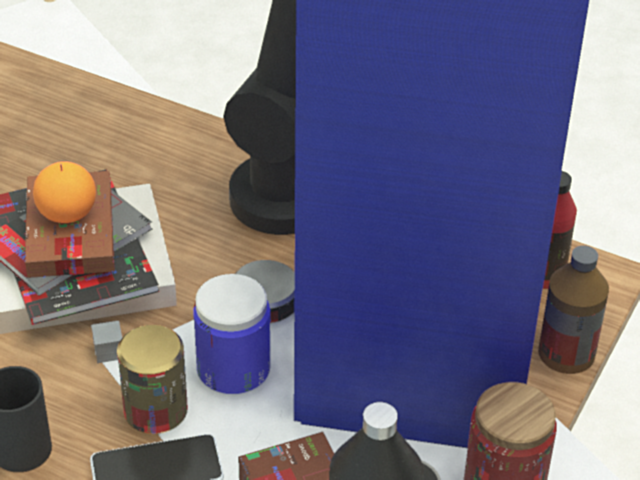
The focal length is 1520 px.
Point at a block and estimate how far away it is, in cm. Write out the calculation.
Position in the image: (106, 341)
Edge pixels: (105, 323), (111, 360)
Apparent size = √((111 - 105)² + (360 - 323)²) = 37 px
Actual size ≈ 4.4 cm
Depth = focal length · actual size / apparent size = 1520 · 4.4 / 37 = 180.8 cm
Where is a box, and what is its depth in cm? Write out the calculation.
Position in the image: (71, 239)
Edge pixels: (26, 226), (112, 222)
Apparent size = √((112 - 26)² + (226 - 222)²) = 86 px
Actual size ≈ 10.5 cm
Depth = focal length · actual size / apparent size = 1520 · 10.5 / 86 = 185.6 cm
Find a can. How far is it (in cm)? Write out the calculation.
Position in the image: (153, 378)
Edge pixels: (148, 325), (158, 433)
Apparent size = √((158 - 148)² + (433 - 325)²) = 108 px
Actual size ≈ 12.7 cm
Depth = focal length · actual size / apparent size = 1520 · 12.7 / 108 = 178.7 cm
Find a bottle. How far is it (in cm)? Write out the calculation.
Position in the image: (574, 314)
Edge pixels: (546, 304), (603, 314)
Apparent size = √((603 - 546)² + (314 - 304)²) = 58 px
Actual size ≈ 6.6 cm
Depth = focal length · actual size / apparent size = 1520 · 6.6 / 58 = 173.0 cm
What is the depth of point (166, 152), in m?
2.101
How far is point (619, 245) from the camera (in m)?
2.955
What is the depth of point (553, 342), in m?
1.787
